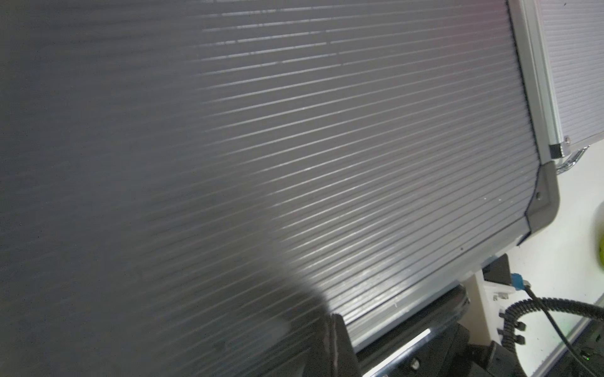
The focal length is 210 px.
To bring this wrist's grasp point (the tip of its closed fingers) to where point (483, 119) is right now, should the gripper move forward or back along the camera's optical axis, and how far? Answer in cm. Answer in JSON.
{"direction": "forward", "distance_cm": 3.7}

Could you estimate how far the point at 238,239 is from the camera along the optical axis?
0.268 feet

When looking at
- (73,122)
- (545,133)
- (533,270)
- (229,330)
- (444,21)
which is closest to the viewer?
(73,122)

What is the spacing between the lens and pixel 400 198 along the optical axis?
0.110 metres

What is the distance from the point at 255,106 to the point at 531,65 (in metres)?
0.193

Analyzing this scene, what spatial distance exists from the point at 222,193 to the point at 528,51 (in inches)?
8.39

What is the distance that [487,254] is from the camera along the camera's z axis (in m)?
0.133

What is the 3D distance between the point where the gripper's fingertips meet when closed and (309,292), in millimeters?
8

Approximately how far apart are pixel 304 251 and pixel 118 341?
0.069 meters

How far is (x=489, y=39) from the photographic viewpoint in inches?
5.25

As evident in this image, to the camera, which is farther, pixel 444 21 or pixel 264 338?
pixel 444 21

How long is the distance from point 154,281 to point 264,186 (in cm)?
4.8

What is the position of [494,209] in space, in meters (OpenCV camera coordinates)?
(0.123, 0.011, 0.139)

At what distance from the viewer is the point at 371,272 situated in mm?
105

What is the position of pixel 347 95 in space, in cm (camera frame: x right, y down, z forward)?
(1.8, -4.1, 9.6)

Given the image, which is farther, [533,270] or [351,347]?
[533,270]

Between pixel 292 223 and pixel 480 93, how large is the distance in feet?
0.458

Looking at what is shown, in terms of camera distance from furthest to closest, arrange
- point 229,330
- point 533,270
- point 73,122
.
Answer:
point 533,270 → point 229,330 → point 73,122

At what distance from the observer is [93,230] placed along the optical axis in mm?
65

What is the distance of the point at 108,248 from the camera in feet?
0.218

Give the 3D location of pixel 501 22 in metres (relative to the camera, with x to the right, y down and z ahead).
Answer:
(0.126, -0.104, 0.138)

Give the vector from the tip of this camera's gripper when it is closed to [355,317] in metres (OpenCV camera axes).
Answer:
(0.024, 0.009, 0.011)

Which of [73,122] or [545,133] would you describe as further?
[545,133]

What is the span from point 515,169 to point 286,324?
17.7 centimetres

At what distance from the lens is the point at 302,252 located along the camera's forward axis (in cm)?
9.1

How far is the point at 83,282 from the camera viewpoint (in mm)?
65

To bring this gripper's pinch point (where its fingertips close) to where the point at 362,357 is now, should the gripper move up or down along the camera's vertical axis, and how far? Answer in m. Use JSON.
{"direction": "down", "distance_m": 0.029}
